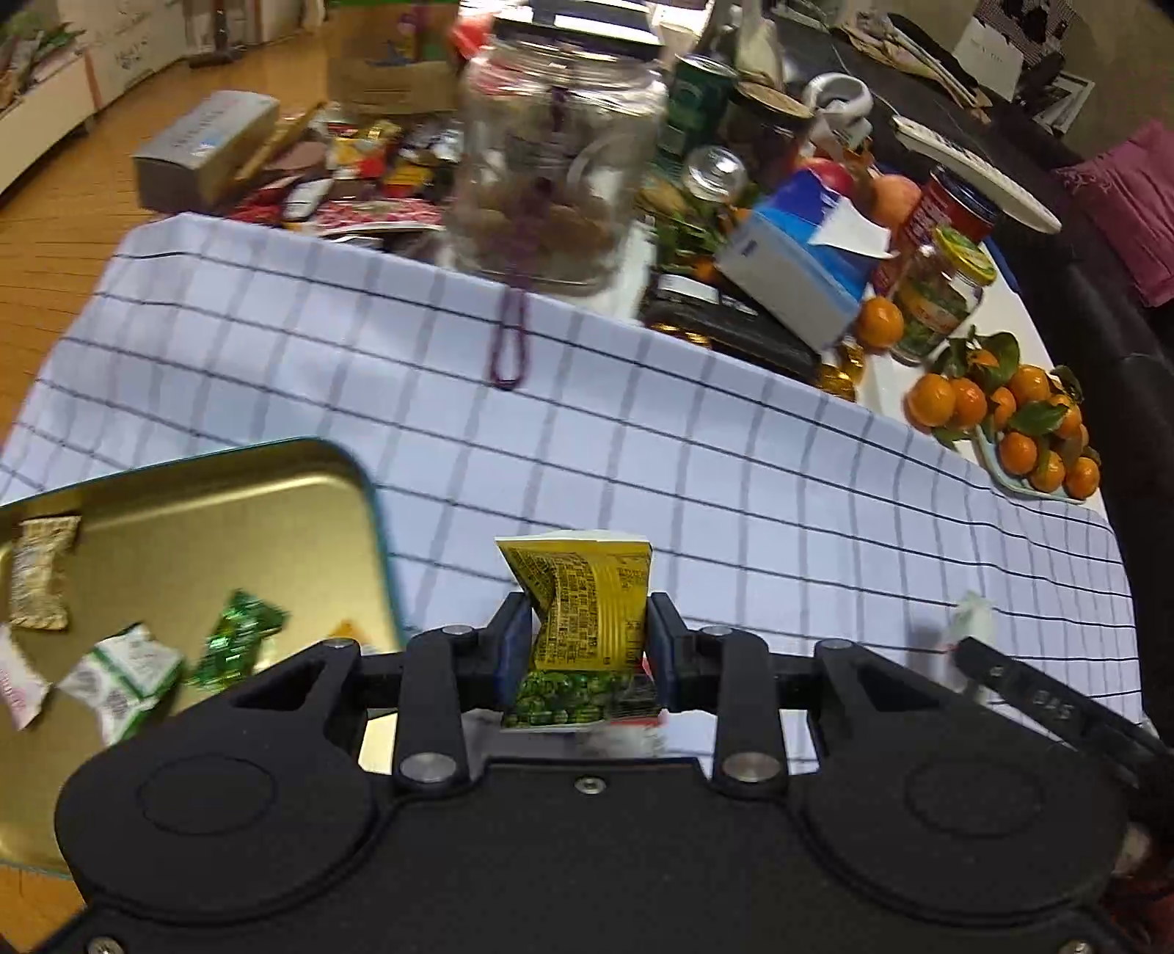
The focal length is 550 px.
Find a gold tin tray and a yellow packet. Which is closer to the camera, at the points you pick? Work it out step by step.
Gold tin tray: pixel (279, 521), depth ~ 25.4 cm
Yellow packet: pixel (585, 581), depth ~ 14.4 cm
Depths: 14.4 < 25.4
Answer: yellow packet
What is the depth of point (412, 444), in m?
0.29
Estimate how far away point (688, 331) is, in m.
0.35
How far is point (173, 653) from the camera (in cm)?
20.0
